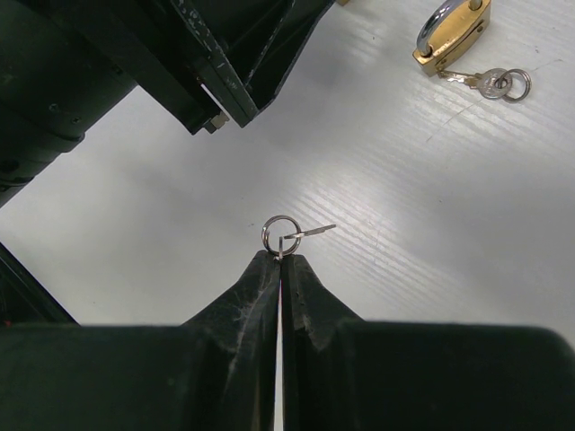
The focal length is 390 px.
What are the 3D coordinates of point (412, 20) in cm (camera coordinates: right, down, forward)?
(6.6, -10.3, 20.3)

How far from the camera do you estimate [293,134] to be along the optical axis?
9.53 inches

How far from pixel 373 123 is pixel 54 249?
1.046 feet

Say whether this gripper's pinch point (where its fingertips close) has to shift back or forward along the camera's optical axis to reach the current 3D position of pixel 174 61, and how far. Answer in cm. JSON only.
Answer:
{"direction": "back", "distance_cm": 2.3}

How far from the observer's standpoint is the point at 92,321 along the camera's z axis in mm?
355

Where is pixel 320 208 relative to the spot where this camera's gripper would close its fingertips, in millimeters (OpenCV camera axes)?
(23, -22, 92)

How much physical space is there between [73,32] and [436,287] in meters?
0.203

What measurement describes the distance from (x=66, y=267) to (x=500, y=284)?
35.7 cm

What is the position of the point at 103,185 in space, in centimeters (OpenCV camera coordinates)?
(-15.4, -2.5, 32.4)

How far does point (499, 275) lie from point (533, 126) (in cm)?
7.7

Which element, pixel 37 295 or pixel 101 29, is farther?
pixel 37 295

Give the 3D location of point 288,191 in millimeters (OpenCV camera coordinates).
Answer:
(1, -15, 249)

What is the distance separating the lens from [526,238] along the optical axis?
0.194 meters

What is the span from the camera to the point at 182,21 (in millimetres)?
110

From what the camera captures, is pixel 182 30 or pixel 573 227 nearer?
pixel 182 30

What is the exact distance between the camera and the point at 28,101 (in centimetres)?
11.5

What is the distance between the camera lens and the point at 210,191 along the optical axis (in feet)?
0.907

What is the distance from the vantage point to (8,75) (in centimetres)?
11.0

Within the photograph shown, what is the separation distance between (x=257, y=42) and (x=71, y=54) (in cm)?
6.4

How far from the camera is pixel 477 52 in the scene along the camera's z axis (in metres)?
0.192

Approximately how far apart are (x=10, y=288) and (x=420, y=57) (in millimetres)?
428

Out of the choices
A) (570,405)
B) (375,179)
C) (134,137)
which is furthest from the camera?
(134,137)

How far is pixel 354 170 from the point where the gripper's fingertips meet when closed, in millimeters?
100

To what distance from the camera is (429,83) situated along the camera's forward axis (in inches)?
8.03

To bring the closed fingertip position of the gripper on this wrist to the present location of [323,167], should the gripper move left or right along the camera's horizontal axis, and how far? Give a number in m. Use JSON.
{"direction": "right", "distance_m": 0.025}

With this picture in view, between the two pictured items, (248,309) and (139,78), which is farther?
(139,78)

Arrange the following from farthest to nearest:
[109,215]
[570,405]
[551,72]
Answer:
[109,215] > [551,72] > [570,405]
